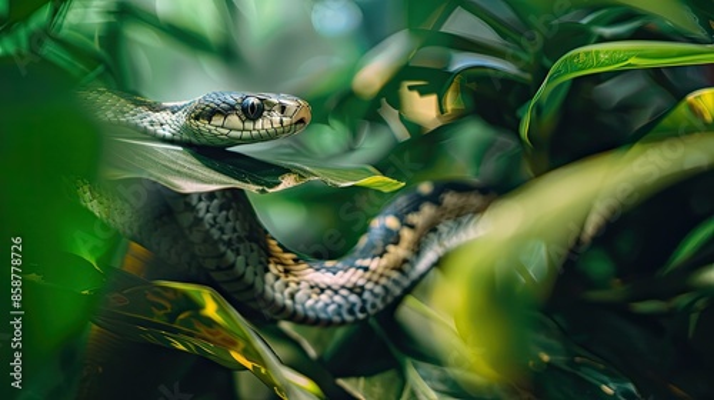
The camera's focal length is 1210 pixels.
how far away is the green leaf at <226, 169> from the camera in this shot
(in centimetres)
Approximately 31.3cm.
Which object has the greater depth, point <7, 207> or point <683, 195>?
Point <683, 195>.
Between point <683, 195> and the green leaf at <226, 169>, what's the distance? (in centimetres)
Approximately 14.3cm.
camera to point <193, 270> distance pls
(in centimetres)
Approximately 32.2cm.
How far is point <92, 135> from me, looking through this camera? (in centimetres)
Approximately 30.3cm.
